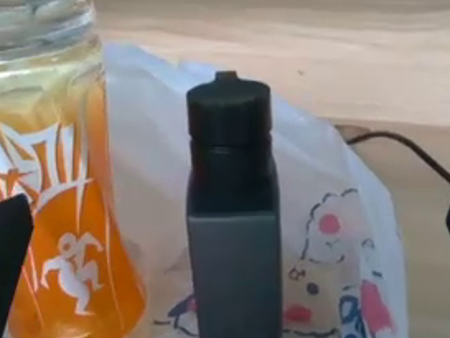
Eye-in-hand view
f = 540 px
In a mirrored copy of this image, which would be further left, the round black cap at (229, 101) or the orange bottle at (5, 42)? The round black cap
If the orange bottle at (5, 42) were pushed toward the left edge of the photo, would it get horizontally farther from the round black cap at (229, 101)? Yes
